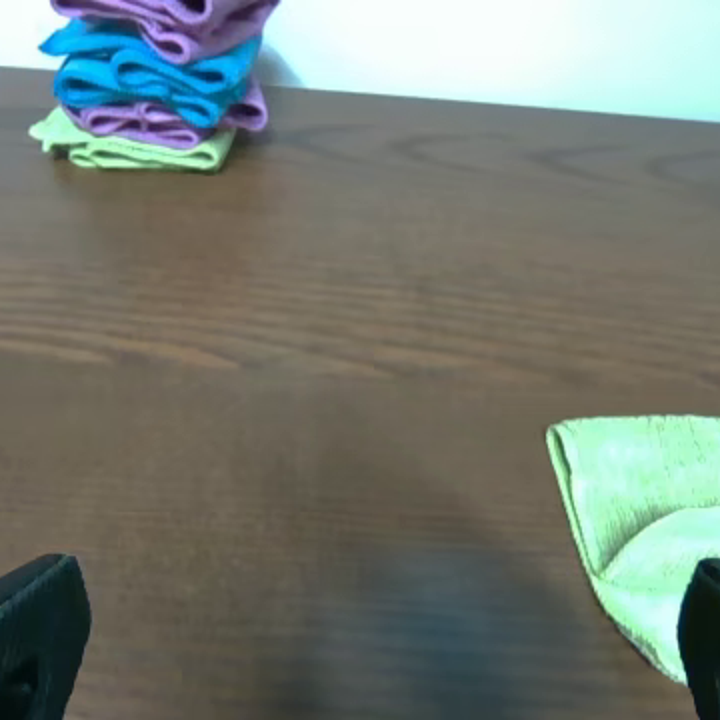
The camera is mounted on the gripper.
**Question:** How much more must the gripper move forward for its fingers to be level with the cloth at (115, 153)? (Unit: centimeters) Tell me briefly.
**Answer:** Roughly 38.3 cm ahead of the tips.

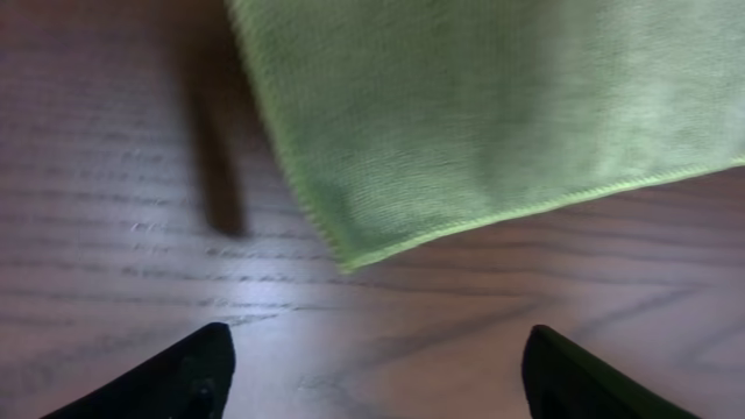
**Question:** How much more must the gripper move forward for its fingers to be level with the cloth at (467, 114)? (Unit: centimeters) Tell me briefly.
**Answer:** Roughly 5.0 cm ahead of the tips.

